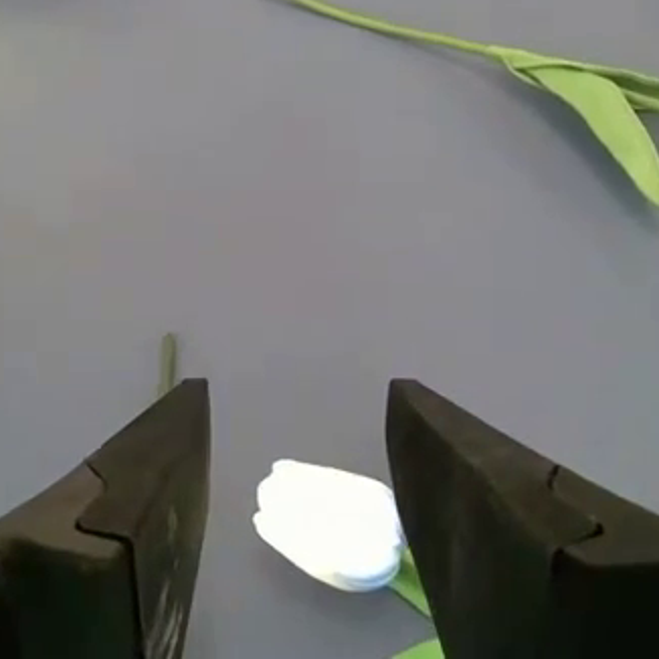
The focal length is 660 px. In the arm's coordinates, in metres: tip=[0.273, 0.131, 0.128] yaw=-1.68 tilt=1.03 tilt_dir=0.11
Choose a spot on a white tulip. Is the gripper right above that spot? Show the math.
White tulip: pixel (330, 526)
Spot straight below the gripper: (416, 585)
Gap right in the image ≈ -0.019 m
Gap up in the image ≈ 0.012 m
Image right, in the arm's axes = (cos(yaw), sin(yaw)) = (cos(-1.68), sin(-1.68)) = (-0.109, -0.994)
Image up, in the arm's axes = (-sin(yaw), cos(yaw)) = (0.994, -0.109)
Move = gap right * image right + gap up * image up = -0.019 * (-0.109, -0.994) + 0.012 * (0.994, -0.109) = (0.014, 0.018) m
Goal = tip + move = (0.273, 0.131) + (0.014, 0.018) = (0.287, 0.149) m
Distance to move = sqrt(0.014^2 + 0.018^2) = 0.023 m
Lined up (within 0.02 m)? 0.023 >= 0.02, so no
